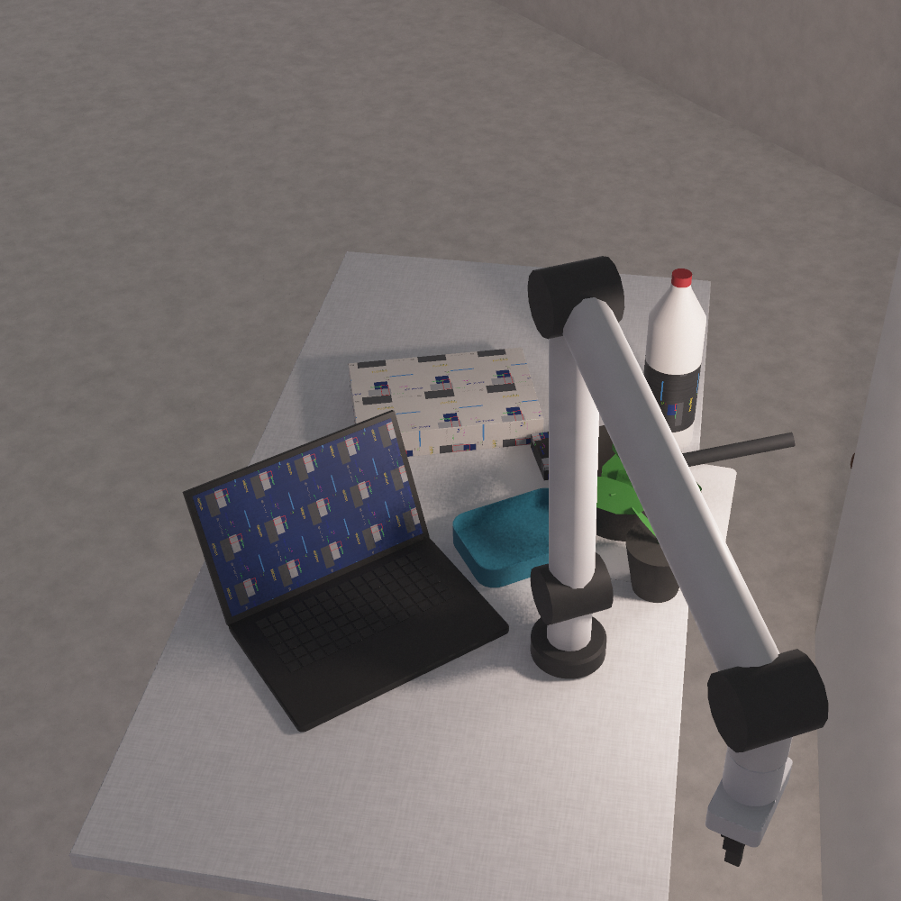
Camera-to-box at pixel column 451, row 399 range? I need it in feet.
About 7.4 feet
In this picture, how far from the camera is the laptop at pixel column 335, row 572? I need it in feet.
About 6.5 feet
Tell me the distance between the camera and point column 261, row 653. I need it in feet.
About 6.2 feet
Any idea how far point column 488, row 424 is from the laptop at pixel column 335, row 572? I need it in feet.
About 1.2 feet
